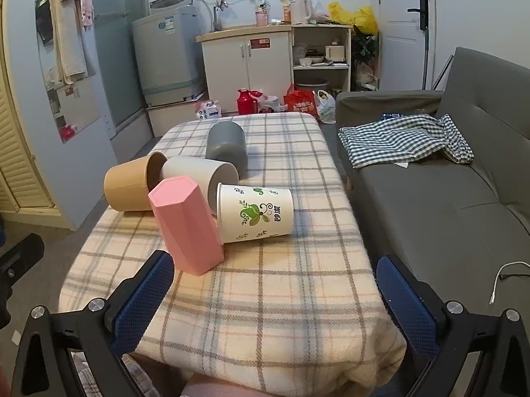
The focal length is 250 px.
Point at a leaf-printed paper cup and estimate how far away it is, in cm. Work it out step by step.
Pixel: (248, 213)
Endpoints: (217, 213), (293, 212)
Apparent size = sqrt((293 - 217)^2 + (213 - 212)^2) = 76 px
Actual size: about 8.0 cm
Depth = focal length * actual size / apparent size = 250 * 8.0 / 76 = 26.3 cm
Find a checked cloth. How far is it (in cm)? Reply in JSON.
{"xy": [291, 318], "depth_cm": 20.0}
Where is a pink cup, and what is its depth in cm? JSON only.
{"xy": [180, 207], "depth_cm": 20.4}
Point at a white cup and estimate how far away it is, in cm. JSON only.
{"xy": [209, 173], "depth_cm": 28.9}
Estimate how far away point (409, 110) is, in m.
0.991
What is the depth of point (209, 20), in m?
1.803
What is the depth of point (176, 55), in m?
1.581
